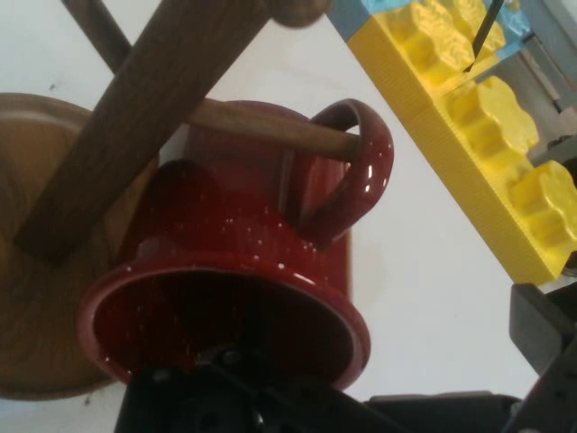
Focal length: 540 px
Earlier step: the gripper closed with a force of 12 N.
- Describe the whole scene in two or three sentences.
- A shiny red mug hangs by its handle on a peg of a wooden stand with a round base, which is on a white surface. A yellow and blue object with rounded studs, like large toy bricks, is at the upper right. Black gripper parts reach in from the bottom and right edges.
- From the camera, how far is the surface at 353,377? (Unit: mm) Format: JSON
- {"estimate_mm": 189}
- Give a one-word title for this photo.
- Mug
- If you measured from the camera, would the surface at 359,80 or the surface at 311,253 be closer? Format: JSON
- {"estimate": "surface at 311,253"}
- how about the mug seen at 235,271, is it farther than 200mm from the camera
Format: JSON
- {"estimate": false}
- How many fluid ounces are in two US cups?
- Two US cups hold 16 US fluid ounces.
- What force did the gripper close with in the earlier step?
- The gripper closed with a force of 12 N.
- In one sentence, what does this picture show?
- It shows a close view of a red mug on a wooden peg stand, with yellow and blue studded blocks nearby and a black gripper at the edge.
